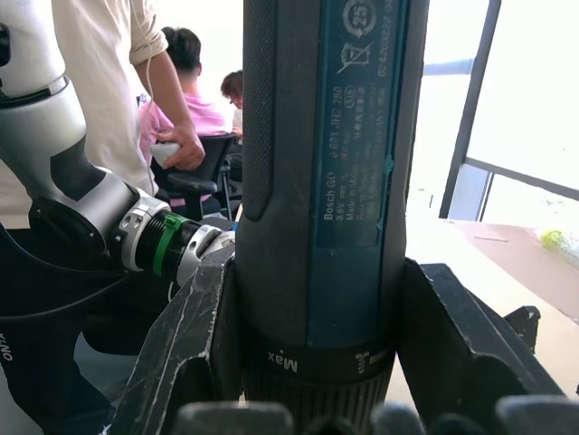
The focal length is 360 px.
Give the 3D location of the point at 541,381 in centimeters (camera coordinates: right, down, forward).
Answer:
(3.9, 2.6, 5.5)

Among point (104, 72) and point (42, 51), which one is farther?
point (104, 72)

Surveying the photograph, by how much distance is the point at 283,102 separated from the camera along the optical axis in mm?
63

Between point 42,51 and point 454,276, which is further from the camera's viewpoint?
point 42,51

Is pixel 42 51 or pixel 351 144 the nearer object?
pixel 351 144

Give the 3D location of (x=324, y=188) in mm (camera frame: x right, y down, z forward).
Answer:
(6, -5, 64)

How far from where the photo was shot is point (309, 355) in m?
0.073

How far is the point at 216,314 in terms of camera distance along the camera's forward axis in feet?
0.210

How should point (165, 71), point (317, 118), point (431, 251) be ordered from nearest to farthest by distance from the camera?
point (317, 118) → point (431, 251) → point (165, 71)

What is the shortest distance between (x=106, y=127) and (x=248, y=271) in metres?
0.758

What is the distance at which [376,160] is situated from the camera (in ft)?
0.213

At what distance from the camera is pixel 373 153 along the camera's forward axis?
64 mm

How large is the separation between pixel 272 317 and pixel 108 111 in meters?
0.767

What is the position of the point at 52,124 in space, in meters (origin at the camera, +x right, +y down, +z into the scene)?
(-0.163, -0.061, 0.236)

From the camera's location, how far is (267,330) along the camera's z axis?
0.074 m

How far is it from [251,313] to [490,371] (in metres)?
0.046

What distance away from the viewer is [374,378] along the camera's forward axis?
79 mm

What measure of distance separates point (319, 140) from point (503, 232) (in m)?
0.669

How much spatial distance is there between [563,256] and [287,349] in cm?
59.8

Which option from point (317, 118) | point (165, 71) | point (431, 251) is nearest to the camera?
point (317, 118)

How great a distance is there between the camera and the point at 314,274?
0.069 meters

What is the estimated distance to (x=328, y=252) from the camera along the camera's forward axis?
6.8cm
